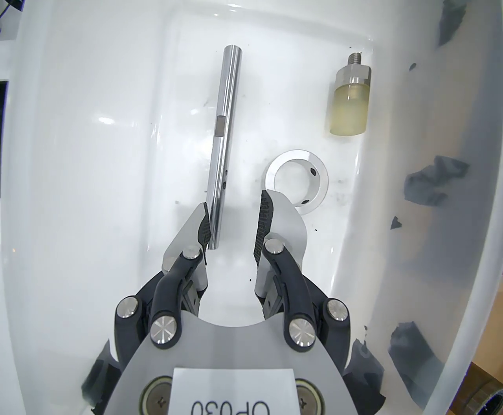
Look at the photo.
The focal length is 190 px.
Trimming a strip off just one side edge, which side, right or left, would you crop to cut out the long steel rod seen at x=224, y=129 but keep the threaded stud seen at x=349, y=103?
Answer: left
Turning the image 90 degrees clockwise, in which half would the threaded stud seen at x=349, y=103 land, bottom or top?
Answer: bottom
